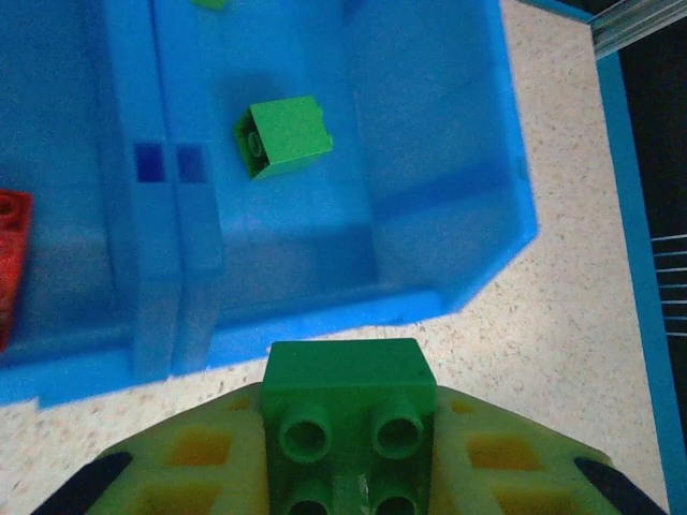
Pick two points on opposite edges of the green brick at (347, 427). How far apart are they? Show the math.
Real size ≈ 3.0 cm
Edge pixels: (265, 427), (433, 427)
Apparent size = 433 − 265 = 168 px
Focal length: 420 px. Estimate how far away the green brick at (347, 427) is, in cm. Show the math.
Depth = focal length × real size ÷ apparent size = 420 × 3.0 ÷ 168 = 7.5 cm
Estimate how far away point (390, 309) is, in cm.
21.2
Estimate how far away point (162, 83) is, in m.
0.112
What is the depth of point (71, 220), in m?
0.190
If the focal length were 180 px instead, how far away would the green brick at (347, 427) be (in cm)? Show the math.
Depth = focal length × real size ÷ apparent size = 180 × 3.0 ÷ 168 = 3.2 cm
